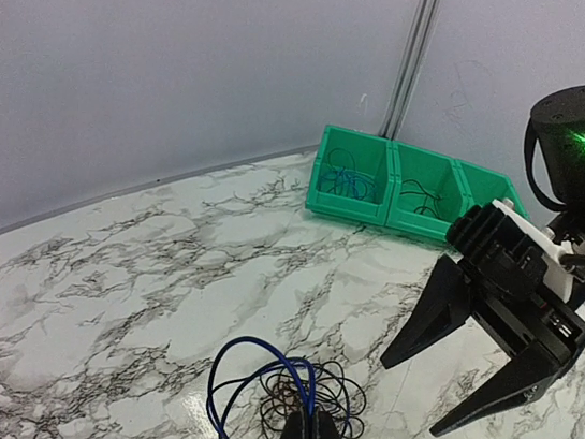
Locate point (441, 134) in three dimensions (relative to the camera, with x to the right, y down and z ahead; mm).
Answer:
(326, -190, 738)

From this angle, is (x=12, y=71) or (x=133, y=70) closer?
(x=12, y=71)

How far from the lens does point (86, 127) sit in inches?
18.02

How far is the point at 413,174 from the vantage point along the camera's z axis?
2.103ft

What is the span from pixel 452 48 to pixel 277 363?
0.678m

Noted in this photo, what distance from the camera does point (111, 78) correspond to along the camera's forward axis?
1.440ft

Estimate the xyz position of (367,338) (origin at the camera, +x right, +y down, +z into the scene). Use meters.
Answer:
(0.087, 0.137, 0.397)

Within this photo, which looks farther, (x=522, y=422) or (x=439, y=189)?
(x=439, y=189)

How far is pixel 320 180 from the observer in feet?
1.865

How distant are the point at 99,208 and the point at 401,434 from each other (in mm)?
505

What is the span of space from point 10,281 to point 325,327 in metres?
0.415

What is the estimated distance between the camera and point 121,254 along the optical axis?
442mm

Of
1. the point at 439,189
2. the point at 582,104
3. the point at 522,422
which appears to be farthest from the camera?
the point at 439,189

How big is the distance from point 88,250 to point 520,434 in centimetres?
59.0

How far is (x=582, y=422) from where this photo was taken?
0.312 m

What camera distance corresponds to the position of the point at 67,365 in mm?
313

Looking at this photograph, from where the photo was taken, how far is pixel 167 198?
1.771 ft
